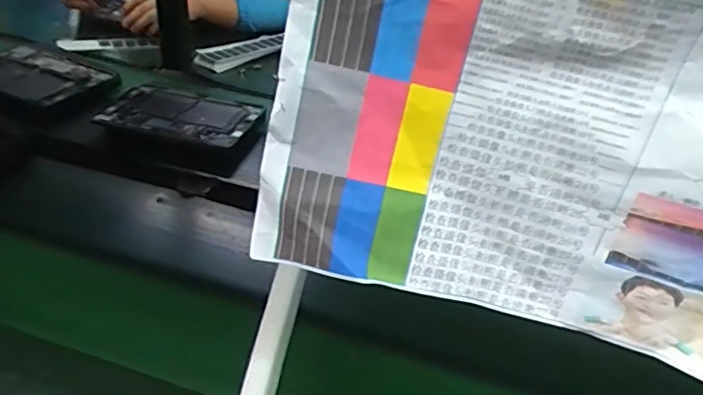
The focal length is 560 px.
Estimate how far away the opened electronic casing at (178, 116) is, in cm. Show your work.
Edges: (92, 120), (263, 109)
Physical size ≈ 28.9 cm
Size in pixels = √((263 − 92)² + (120 − 109)²) = 171 px
Distance from the camera = focal length × physical size / size in pixels = 560 × 28.9 / 171 = 94.6 cm
